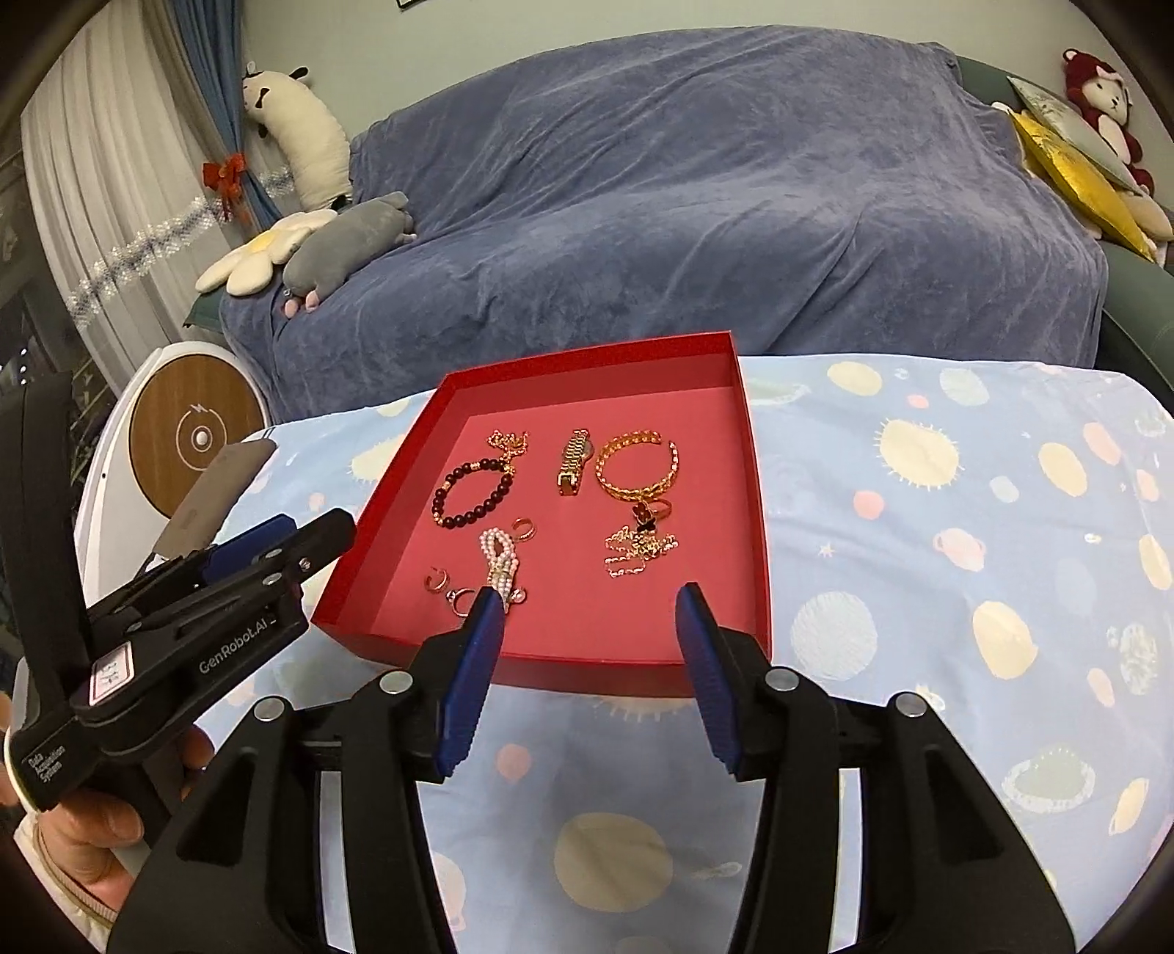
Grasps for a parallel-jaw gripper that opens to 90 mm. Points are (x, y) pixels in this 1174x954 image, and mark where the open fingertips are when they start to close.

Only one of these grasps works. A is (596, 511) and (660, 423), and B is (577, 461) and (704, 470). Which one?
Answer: A

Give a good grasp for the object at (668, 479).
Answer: [[608, 503], [667, 434]]

